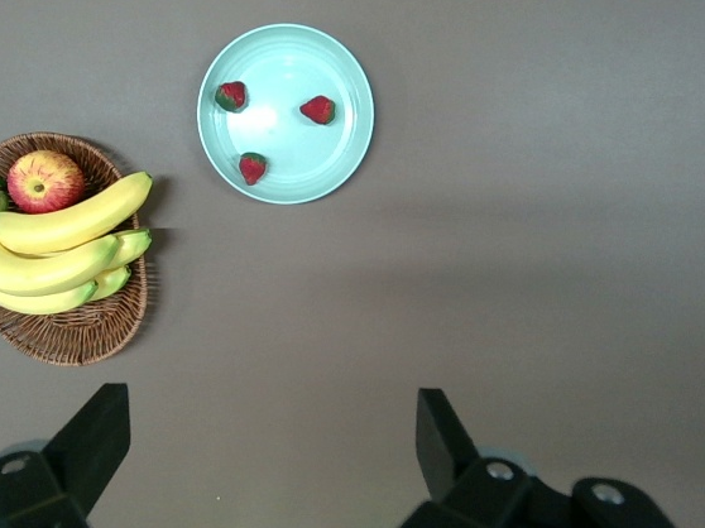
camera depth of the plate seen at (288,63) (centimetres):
55.8
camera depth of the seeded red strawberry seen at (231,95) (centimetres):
53.8
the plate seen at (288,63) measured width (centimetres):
19.7
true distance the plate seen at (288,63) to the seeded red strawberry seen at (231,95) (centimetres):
7.7
